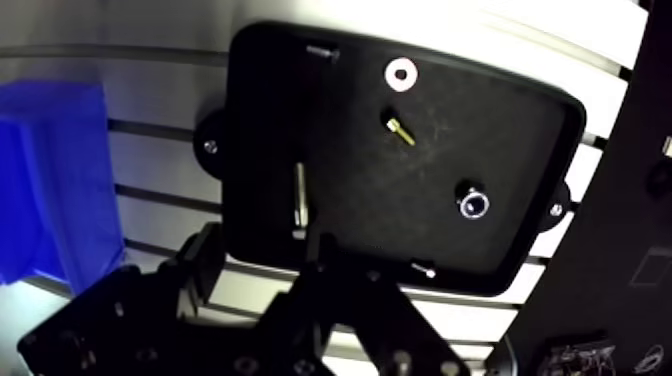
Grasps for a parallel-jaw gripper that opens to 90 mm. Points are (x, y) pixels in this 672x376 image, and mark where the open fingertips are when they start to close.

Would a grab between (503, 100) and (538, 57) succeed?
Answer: Yes

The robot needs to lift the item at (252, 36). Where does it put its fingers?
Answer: [[422, 78], [433, 28]]

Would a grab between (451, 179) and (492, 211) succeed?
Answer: Yes

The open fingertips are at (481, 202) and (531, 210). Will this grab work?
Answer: No

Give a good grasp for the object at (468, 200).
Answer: [[442, 211], [497, 182]]

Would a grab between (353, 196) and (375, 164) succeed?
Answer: No

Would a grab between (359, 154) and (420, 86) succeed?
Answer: Yes

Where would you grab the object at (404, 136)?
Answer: [[379, 148], [416, 107]]

